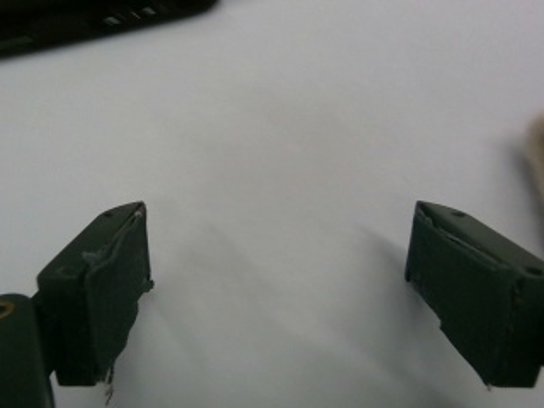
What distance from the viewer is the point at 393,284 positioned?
0.359ft

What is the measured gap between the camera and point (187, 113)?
0.465ft

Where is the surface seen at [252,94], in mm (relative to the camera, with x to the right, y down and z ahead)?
(-8, -43, 146)

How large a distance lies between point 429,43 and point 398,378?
13.4 cm

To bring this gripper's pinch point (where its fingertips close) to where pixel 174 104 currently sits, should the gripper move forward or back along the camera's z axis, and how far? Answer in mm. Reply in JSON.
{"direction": "forward", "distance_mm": 31}

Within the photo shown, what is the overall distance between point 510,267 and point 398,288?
0.156 ft

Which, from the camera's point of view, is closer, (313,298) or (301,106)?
(313,298)

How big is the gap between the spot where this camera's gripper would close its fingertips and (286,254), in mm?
9

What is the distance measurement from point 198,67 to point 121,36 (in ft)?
0.14

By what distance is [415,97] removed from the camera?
145 mm

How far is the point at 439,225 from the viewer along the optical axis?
84mm

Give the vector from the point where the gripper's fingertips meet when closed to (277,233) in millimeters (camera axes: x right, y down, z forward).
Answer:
(0, 3, 4)

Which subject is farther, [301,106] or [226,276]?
[301,106]

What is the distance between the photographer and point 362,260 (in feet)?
0.37

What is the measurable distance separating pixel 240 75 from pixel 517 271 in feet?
0.40

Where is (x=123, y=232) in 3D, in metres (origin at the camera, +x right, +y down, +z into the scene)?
(-0.032, 0.006, 0.077)

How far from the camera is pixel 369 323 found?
4.10 inches

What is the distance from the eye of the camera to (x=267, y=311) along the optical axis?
105 mm

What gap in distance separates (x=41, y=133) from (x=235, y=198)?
82 mm

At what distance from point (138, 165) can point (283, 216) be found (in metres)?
0.06

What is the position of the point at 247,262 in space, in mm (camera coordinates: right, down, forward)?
(-8, 18, 112)

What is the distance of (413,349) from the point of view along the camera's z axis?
3.98 inches

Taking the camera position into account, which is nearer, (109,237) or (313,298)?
(109,237)

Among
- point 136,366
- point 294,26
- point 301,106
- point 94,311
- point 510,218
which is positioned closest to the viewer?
point 94,311

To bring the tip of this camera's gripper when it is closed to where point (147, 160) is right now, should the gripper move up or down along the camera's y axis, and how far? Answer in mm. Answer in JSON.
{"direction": "up", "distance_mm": 22}

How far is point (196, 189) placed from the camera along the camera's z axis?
125 mm

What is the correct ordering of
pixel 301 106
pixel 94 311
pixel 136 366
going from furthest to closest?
pixel 301 106 → pixel 136 366 → pixel 94 311
